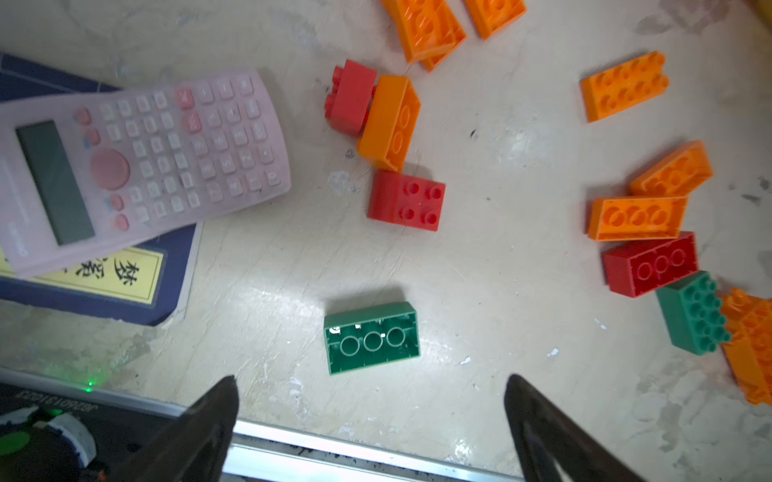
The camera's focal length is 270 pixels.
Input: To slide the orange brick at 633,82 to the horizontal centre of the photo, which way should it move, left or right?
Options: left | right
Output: left
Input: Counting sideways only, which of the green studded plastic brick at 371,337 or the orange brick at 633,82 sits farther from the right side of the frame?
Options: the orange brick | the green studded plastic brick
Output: the green studded plastic brick
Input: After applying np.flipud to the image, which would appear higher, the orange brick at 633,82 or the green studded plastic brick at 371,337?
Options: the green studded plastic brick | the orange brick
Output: the green studded plastic brick
